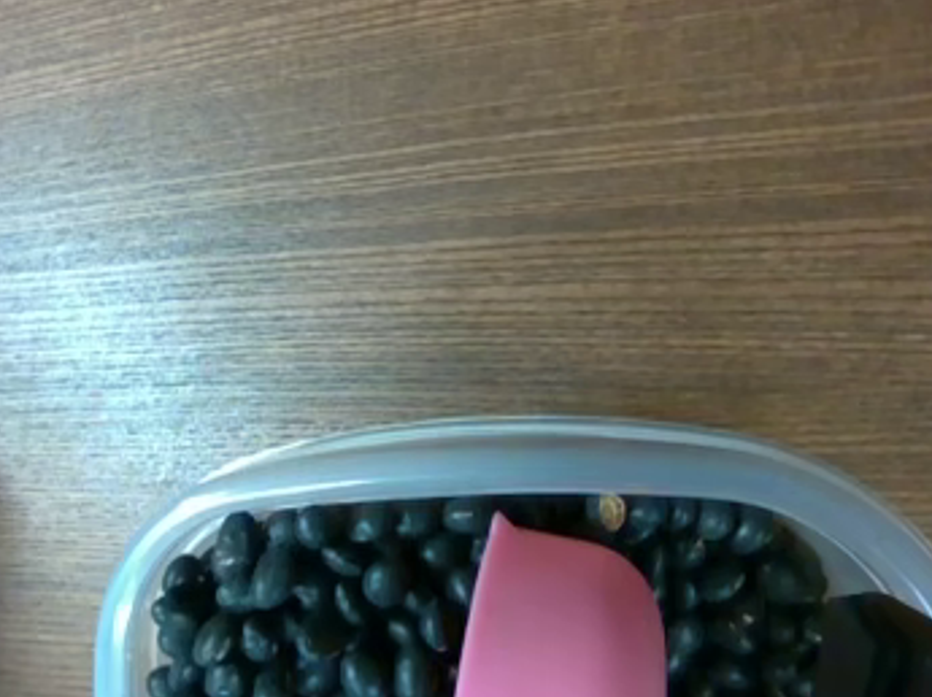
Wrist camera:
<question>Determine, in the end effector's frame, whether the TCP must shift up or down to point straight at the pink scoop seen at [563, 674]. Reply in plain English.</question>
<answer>The gripper should go down.</answer>
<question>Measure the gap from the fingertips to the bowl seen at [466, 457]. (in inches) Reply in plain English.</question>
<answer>Approximately 2.5 inches.</answer>
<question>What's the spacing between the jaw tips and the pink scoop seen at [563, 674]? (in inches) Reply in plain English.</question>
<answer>Roughly 2.3 inches.</answer>
